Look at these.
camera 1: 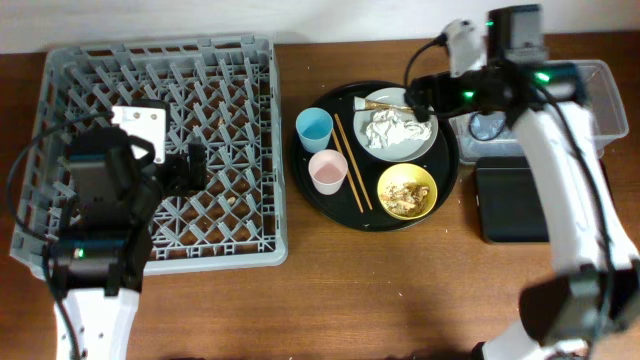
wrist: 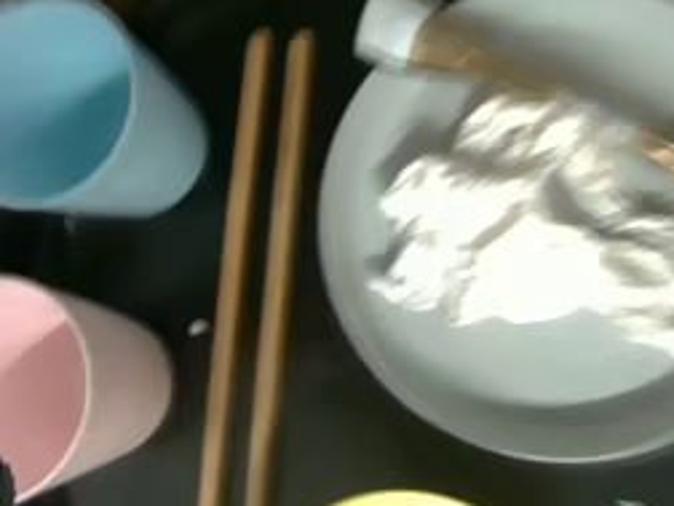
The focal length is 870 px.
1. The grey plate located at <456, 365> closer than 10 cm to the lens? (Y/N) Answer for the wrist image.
N.
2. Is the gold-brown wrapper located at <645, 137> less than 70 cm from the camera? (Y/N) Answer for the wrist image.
Y.
